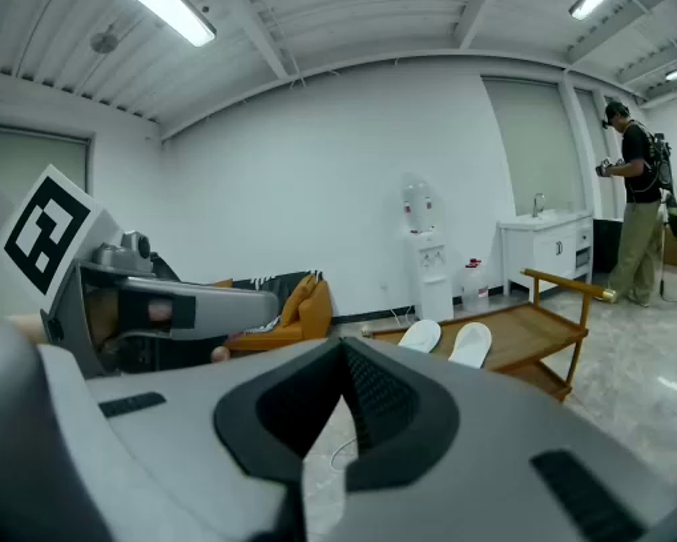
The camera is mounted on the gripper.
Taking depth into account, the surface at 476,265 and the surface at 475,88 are 6.3 ft apart.
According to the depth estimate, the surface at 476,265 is 5.5 ft from the camera.
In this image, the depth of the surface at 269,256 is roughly 6.9 ft.
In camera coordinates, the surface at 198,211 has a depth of 6.8 ft.
